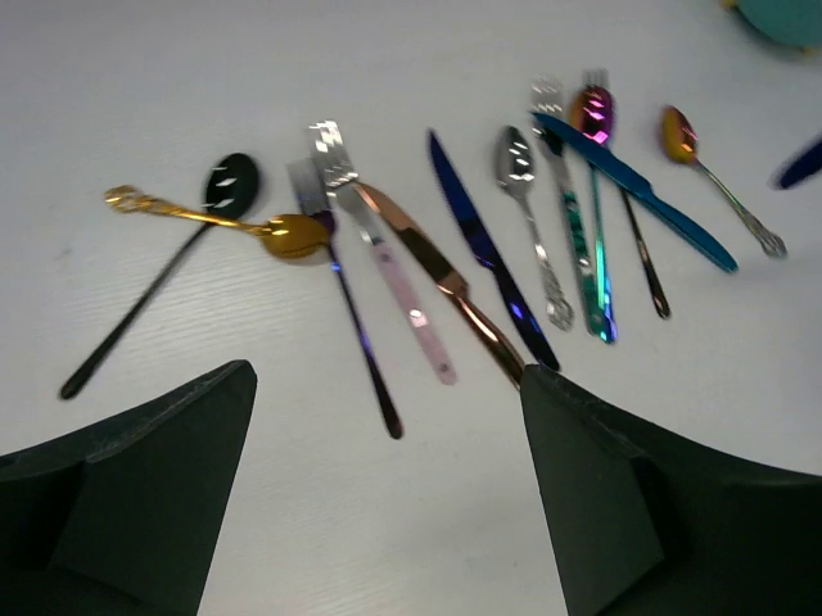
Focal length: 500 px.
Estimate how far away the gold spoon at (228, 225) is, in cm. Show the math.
Real size ≈ 15.9 cm
Endpoints: (111, 206), (328, 242)
Size in pixels = sqrt((328 - 111)^2 + (242 - 206)^2) = 220 px
Distance from the camera = focal length * real size / size in pixels = 500 * 15.9 / 220 = 36.1 cm
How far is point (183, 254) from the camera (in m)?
0.359
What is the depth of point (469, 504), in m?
0.359
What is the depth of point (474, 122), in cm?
40.6
